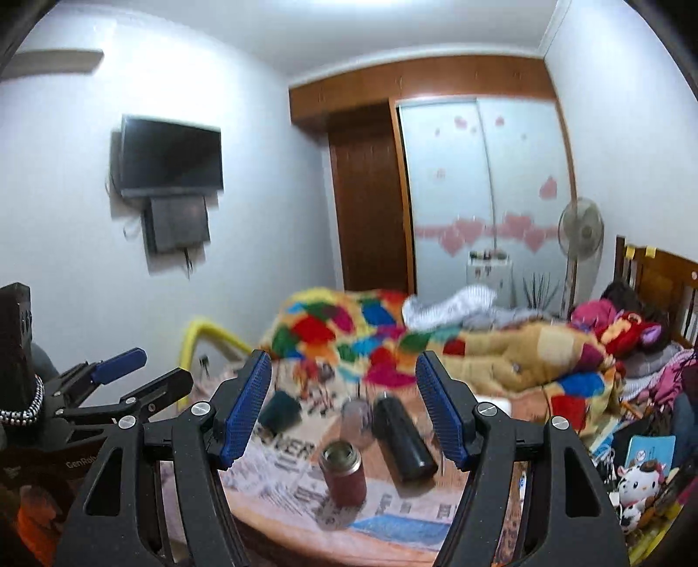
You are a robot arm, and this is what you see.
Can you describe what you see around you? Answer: I'm in a bedroom with white walls, where a bed is covered with a colourful patchwork-like blanket and a printed sheet with several containers on it. A screen is mounted on the left wall, and a wardrobe with heart-decorated sliding doors stands at the back. My black and blue gripper fingers are in the foreground, and clothes and other items are piled up on the right.
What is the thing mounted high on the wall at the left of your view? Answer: It's a flat-screen TV or monitor with a dark screen.
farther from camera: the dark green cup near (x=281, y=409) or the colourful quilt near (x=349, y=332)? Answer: the colourful quilt
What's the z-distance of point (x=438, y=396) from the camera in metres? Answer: ~0.083 metres
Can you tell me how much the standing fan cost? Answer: No, I can't tell the fan's price just by looking at it.
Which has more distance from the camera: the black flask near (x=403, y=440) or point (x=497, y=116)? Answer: point (x=497, y=116)
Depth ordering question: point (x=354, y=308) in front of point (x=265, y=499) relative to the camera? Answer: nope
